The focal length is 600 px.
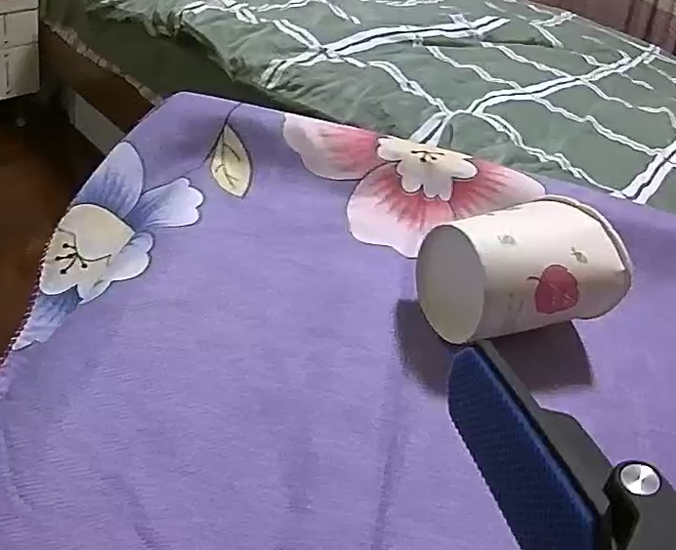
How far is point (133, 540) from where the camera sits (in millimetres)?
168

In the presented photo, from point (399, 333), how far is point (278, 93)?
82.2cm

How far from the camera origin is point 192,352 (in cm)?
23.5

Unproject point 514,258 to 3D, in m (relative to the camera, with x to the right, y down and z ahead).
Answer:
(0.075, -0.005, 0.246)

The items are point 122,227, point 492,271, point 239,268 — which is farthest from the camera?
point 122,227

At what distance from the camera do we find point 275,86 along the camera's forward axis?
39.90 inches

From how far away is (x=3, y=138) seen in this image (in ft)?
5.500

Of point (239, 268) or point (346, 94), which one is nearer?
point (239, 268)

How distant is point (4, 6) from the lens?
141.8 centimetres

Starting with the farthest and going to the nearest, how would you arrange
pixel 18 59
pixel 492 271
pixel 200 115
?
pixel 18 59
pixel 200 115
pixel 492 271

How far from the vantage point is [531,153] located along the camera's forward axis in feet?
2.803

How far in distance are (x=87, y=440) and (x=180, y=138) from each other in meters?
0.214

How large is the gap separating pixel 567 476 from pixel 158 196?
283 millimetres

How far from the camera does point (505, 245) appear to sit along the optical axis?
248mm

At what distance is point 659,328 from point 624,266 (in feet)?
0.251

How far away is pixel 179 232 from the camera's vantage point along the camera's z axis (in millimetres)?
289

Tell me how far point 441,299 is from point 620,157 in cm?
82.7

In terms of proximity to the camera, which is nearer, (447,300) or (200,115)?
(447,300)

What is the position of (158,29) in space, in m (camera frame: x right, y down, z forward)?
(-0.377, -0.531, 1.184)

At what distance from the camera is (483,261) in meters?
0.242

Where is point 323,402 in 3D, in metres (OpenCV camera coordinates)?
(-0.004, 0.050, 0.231)

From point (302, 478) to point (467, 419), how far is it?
0.106m

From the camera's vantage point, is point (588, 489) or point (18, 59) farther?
point (18, 59)
